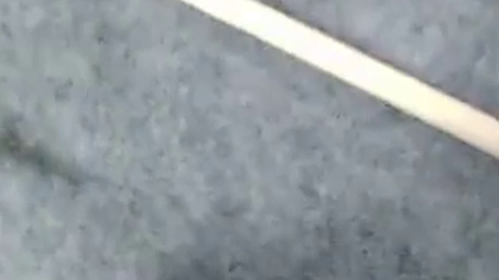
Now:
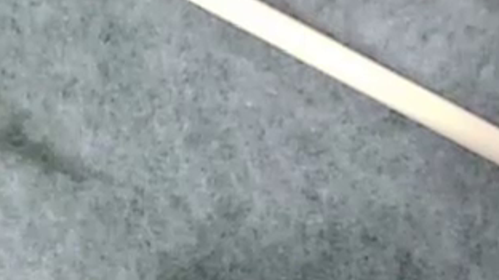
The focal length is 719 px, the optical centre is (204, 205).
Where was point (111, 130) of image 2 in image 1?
[106, 132]
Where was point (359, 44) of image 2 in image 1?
[352, 37]
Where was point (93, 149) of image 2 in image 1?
[89, 151]
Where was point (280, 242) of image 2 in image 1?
[279, 239]
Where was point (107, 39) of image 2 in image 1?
[100, 40]
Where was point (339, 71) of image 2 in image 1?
[334, 66]
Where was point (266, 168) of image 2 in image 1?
[262, 166]
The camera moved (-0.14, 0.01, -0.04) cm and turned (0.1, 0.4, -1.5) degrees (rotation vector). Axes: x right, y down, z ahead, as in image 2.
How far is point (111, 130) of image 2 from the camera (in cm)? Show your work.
Match in image 1: (106, 132)
Lens distortion: small
Corrected for the turn = (106, 132) rotated by (-0.1, -0.4, 1.5) degrees = (103, 131)
Parallax in x = 103 - 111 = -8 px, too small to triangulate
Estimated depth ≈ 13.4 cm
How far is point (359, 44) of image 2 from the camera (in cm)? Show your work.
Match in image 1: (352, 37)
Lens distortion: small
Corrected for the turn = (352, 37) rotated by (-0.1, -0.4, 1.5) degrees = (351, 42)
Parallax in x = 351 - 359 = -8 px, too small to triangulate
Estimated depth ≈ 13.4 cm
